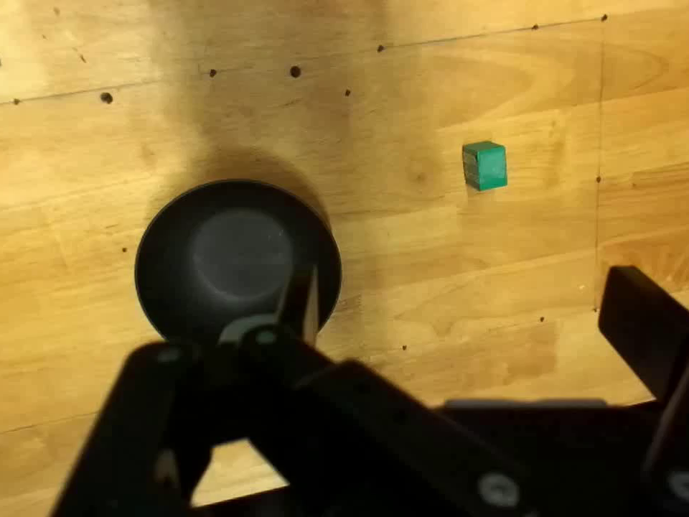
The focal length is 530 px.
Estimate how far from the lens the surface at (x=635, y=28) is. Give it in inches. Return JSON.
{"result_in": 19.1}
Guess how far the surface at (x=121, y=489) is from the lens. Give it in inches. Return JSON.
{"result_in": 3.0}
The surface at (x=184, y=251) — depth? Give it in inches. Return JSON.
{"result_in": 19.3}
